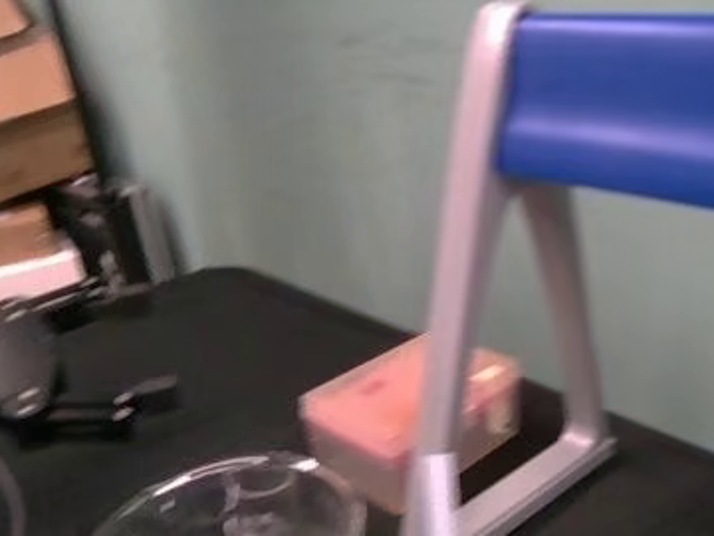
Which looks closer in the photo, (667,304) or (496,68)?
(496,68)

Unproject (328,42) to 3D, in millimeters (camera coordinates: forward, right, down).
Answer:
(1100, -35, -304)

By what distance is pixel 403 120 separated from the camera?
1023 millimetres

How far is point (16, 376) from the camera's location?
40.1 cm

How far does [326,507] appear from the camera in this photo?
1.000 feet

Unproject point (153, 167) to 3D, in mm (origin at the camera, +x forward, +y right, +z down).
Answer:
(1738, -419, -207)

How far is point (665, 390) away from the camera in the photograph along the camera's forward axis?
0.81 meters

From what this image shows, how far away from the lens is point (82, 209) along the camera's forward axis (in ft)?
5.84

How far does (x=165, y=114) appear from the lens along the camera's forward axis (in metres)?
1.59

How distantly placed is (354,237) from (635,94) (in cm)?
92.5

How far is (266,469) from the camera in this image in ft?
1.03

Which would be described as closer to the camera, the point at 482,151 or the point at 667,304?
the point at 482,151

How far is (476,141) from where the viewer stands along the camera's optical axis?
1.132 ft

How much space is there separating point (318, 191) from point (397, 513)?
2.755 feet

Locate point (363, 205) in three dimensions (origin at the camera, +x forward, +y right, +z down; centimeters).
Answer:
(115.8, 1.3, -9.0)

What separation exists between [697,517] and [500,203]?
0.22 meters

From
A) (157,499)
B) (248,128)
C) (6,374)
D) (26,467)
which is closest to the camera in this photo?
(157,499)

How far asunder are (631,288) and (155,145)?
1.15 metres

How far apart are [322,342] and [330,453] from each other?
211 millimetres

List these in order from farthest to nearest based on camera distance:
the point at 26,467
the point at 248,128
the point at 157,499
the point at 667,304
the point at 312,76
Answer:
the point at 248,128
the point at 312,76
the point at 667,304
the point at 26,467
the point at 157,499

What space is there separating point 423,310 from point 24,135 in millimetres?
1051

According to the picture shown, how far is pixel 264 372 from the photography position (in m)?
0.65

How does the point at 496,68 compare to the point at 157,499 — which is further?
the point at 496,68
